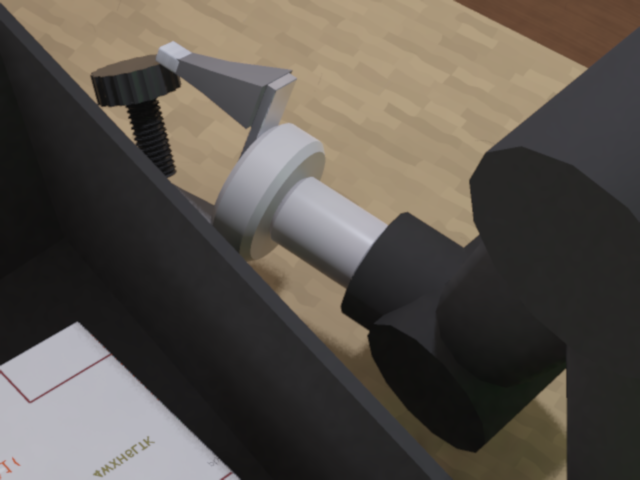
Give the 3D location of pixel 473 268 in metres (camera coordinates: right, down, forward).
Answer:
(0.064, 0.012, 0.529)

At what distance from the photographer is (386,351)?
2.146 feet

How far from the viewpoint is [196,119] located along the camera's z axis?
861 millimetres

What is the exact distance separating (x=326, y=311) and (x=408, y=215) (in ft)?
0.433

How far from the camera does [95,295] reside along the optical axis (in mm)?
785

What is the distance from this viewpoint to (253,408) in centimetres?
65.7

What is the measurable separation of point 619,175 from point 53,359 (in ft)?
1.167

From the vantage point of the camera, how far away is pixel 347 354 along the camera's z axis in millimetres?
763

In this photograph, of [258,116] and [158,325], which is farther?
[158,325]

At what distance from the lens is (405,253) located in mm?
645

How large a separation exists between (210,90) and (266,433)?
0.602 feet

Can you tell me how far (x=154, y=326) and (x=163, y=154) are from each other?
10.2 cm

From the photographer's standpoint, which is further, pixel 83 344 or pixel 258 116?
pixel 258 116

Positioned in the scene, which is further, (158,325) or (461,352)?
(158,325)

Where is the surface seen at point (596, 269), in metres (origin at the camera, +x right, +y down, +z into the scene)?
(0.078, 0.008, 0.358)

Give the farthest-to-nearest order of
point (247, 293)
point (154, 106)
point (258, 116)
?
1. point (154, 106)
2. point (258, 116)
3. point (247, 293)

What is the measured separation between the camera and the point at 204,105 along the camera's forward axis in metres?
0.868

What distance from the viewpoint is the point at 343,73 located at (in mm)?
881

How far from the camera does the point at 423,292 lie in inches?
25.14

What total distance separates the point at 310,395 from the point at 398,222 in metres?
0.134

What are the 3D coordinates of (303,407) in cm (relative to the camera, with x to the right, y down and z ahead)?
(-0.8, 7.6, 57.7)

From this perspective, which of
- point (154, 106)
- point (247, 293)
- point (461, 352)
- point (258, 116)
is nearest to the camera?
point (247, 293)

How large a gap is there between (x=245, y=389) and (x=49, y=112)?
0.567 ft
